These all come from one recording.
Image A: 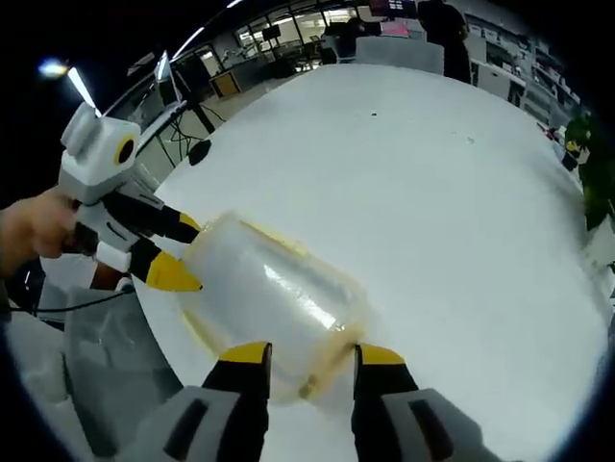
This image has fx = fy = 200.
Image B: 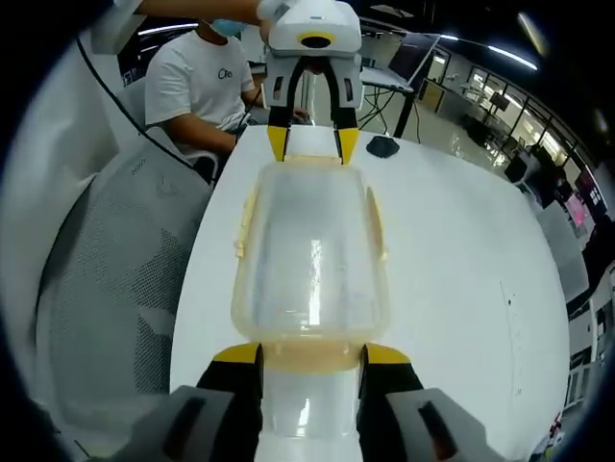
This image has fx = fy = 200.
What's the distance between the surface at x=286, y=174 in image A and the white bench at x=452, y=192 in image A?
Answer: Around 258 millimeters.
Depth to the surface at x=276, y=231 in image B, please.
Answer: That's 202 millimeters.
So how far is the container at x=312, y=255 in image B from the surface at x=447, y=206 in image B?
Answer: I get 361 millimeters.
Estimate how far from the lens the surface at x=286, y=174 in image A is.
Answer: Depth: 319 millimeters.
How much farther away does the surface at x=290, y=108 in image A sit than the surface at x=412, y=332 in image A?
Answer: I'd say 306 millimeters.
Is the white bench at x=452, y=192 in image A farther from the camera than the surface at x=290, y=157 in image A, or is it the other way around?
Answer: The surface at x=290, y=157 in image A, by depth.
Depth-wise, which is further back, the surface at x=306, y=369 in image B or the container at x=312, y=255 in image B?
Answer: The farther one is the container at x=312, y=255 in image B.
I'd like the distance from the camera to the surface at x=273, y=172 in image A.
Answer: I'd say 332 millimeters.
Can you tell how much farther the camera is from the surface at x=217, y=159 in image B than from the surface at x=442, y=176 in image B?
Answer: Looks like 102 millimeters.
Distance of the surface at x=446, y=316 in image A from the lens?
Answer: About 161 millimeters.
